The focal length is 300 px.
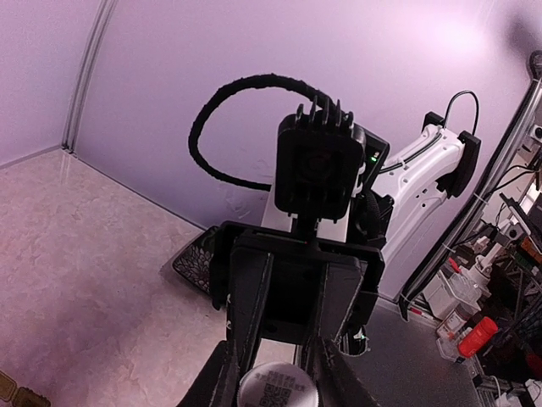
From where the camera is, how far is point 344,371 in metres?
0.07

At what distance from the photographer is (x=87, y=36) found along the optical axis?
1.885 ft

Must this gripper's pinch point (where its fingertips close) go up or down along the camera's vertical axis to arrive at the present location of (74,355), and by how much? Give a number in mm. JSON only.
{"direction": "down", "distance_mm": 137}

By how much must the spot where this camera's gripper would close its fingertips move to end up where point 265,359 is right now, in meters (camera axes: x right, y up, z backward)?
(-0.011, -0.190, -0.330)

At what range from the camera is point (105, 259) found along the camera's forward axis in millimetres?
445

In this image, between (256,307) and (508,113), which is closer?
(256,307)

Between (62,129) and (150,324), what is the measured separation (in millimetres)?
614

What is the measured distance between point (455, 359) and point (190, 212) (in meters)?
0.78

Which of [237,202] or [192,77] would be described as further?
[237,202]

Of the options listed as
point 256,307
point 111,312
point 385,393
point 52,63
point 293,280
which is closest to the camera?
point 256,307

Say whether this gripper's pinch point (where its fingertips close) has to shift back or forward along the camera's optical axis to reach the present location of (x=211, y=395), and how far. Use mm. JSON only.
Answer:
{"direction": "back", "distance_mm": 32}

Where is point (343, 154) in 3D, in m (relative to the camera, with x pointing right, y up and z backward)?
(0.028, 0.019, -0.115)

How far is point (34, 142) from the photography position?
575 mm

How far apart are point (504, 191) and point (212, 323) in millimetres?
682

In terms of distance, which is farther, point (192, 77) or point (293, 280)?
point (192, 77)

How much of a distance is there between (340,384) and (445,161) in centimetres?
35.1

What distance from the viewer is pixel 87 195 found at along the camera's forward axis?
55.5 cm

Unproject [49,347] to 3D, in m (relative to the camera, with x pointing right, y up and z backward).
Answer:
(-0.275, -0.177, -0.269)

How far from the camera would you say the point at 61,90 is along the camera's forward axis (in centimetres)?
58.8

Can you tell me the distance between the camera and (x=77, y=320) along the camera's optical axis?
12.78 inches

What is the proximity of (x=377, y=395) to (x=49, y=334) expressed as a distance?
0.52 m

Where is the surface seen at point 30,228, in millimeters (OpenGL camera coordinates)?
(-417, -42, -399)

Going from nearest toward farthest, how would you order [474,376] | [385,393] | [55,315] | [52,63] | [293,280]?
1. [293,280]
2. [55,315]
3. [385,393]
4. [52,63]
5. [474,376]

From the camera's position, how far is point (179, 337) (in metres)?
0.39

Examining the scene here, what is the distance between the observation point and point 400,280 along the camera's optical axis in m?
0.72

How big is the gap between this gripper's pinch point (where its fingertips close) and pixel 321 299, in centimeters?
4.3

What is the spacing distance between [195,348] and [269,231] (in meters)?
0.31
